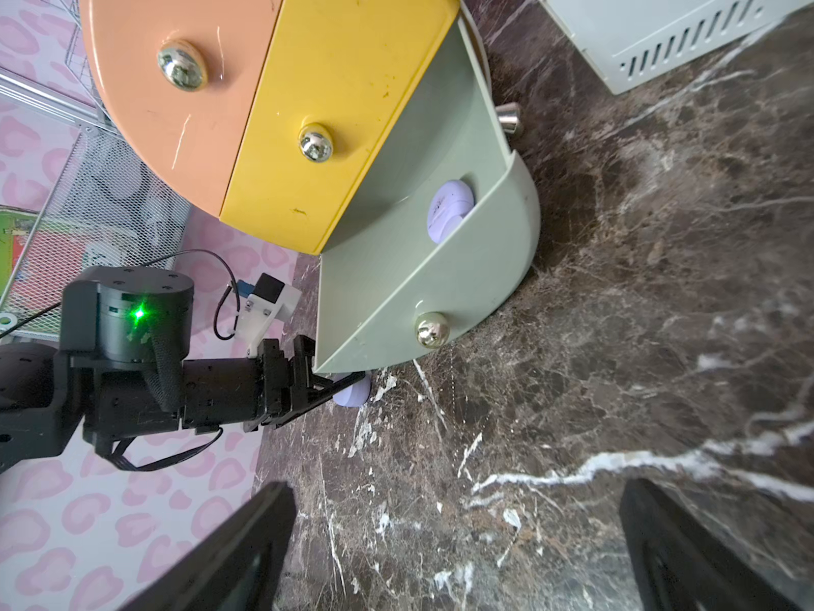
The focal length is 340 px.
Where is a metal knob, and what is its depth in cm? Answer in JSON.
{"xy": [179, 58], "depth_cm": 18.2}
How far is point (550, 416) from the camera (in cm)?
20.3
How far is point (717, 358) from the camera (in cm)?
14.7
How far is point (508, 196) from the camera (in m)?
0.152
